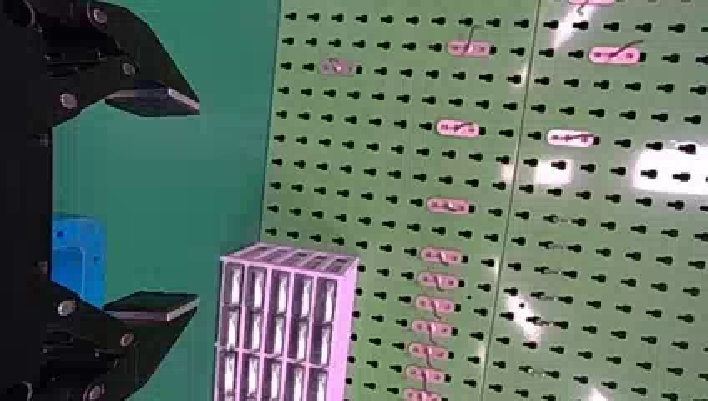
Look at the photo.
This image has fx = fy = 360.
Query: Is the point at <266, 361> farther from the camera than the point at <124, 278>?
Result: Yes.
Query: Q: distance between the point at <471, 142> and the point at <162, 286>? Use centimetres.
Result: 57.3 centimetres.
Query: What's the straight distance from the point at <550, 52> over to the point at <383, 27>? Use centimetres.
Result: 31.7 centimetres.
